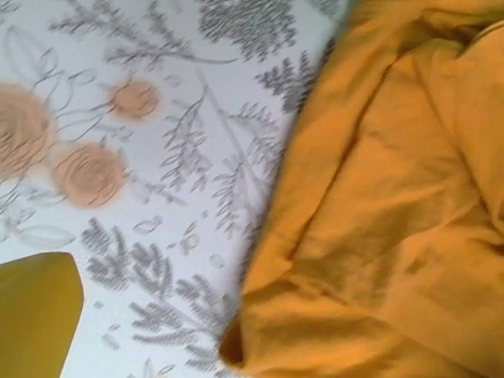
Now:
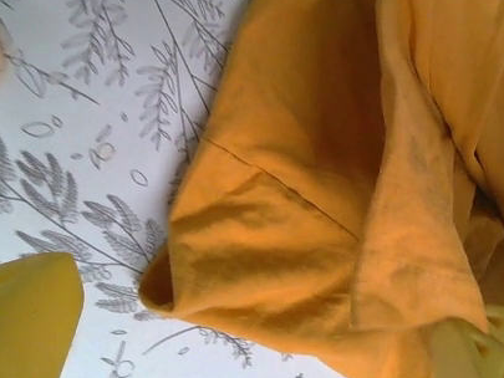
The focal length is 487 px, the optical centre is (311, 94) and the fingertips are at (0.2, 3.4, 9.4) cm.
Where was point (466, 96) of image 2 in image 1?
[491, 173]
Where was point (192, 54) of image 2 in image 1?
[255, 161]
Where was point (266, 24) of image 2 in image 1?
[312, 132]
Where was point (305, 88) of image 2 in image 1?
[347, 182]
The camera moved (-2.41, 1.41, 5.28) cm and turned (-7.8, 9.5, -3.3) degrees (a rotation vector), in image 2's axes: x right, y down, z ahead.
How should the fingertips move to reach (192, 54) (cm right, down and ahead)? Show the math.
Same point in image 1: (255, 161)
Lens distortion: small
With the camera's turn undone = (255, 161) rotated by (7.8, -9.5, 3.3) degrees = (170, 90)
Shift in y = 90 − 54 = 36 px
Pixels from centre = 90 − 94 = -4 px
Depth = (focal length × move down − pixels from centre × move ahead) / shift = (487 × 1.41 − (-4) × 5.28) / 36 = (686.67 − (-21.12)) / 36 = 707.79 / 36 = 19.7 cm
Right of the camera = (x − centre x) × depth / focal length = (192 − 311) × 19.7 / 487 = -4.8 cm
Down from the camera = (y − centre y) × depth / focal length = (54 − 94) × 19.7 / 487 = -1.6 cm
Offset = (right, down, depth) − fingertips = (-4.8, -1.6, 19.7) − (0.2, 3.4, 9.4) = (-5.0, -5.0, 10.3) cm
Between the fingers? no
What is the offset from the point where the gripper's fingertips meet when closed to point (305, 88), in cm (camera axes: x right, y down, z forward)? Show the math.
Same point in image 1: (347, 182)
Lens distortion: small
With the camera's turn undone = (347, 182) rotated by (7.8, -9.5, 3.3) degrees = (263, 114)
Shift in x = 263 − 305 = -42 px
Pixels from centre = 263 − 311 = -48 px
Depth = (focal length × move right − pixels from centre × move ahead) / shift = (487 × (-2.41) − (-48) × 5.28) / (-42) = (-1173.67 − (-253.44)) / (-42) = -920.23 / (-42) = 21.9 cm
Right of the camera = (x − centre x) × depth / focal length = (305 − 311) × 21.9 / 487 = -0.3 cm
Down from the camera = (y − centre y) × depth / focal length = (88 − 94) × 21.9 / 487 = -0.3 cm
Offset = (right, down, depth) − fingertips = (-0.3, -0.3, 21.9) − (0.2, 3.4, 9.4) = (-0.5, -3.7, 12.5) cm
Between the fingers? no
